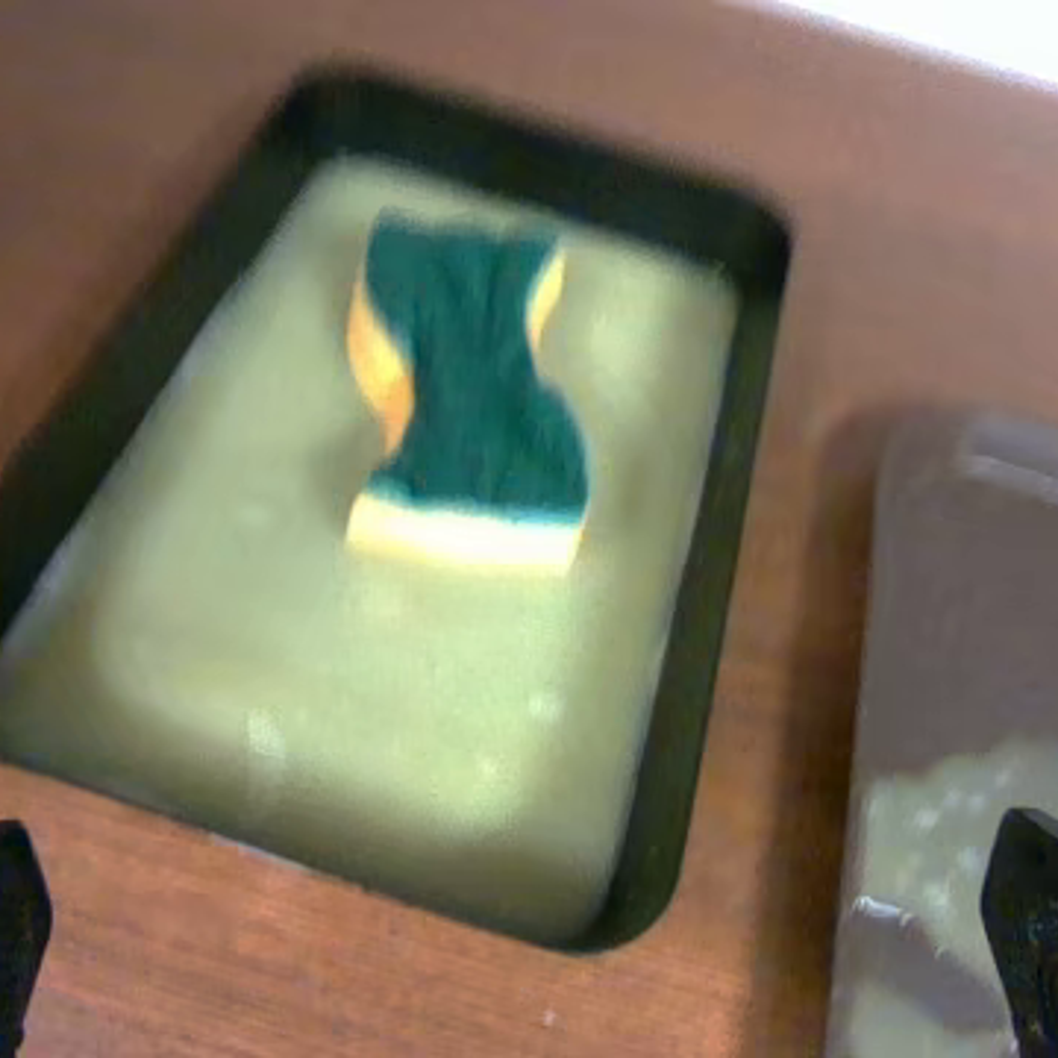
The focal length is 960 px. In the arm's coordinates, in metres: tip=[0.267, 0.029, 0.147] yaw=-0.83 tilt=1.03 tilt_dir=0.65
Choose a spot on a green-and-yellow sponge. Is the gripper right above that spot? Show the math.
Green-and-yellow sponge: pixel (477, 495)
Going straight down, the gripper lands at: (421, 1023)
Offset right in the image: about 0.006 m
Offset up in the image: about 0.130 m
Image right, in the arm's axes = (cos(yaw), sin(yaw)) = (cos(-0.83), sin(-0.83)) = (0.675, -0.738)
Image up, in the arm's axes = (-sin(yaw), cos(yaw)) = (0.738, 0.675)
Move = offset right * image right + offset up * image up = 0.006 * (0.675, -0.738) + 0.130 * (0.738, 0.675) = (0.100, 0.083) m
New position = tip + move = (0.267, 0.029) + (0.100, 0.083) = (0.367, 0.112) m
Length of the move = sqrt(0.100^2 + 0.083^2) = 0.130 m
Lined up (within 0.02 m)? 0.130 >= 0.02, so no
